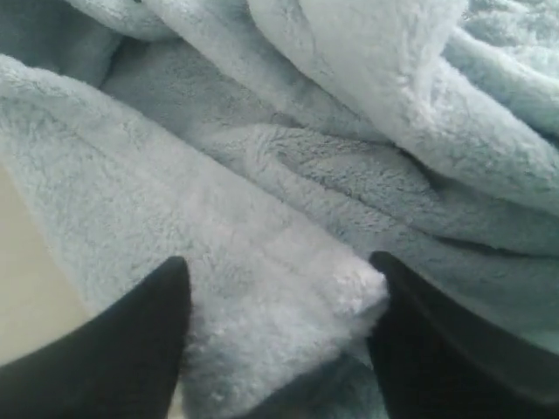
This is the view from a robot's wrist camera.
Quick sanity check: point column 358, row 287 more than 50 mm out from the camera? Yes
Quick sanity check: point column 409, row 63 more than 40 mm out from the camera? Yes
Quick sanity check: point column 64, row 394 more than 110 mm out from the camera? No
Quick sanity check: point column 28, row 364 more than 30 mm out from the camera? Yes
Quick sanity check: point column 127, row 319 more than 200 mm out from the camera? No
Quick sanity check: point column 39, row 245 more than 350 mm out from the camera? No
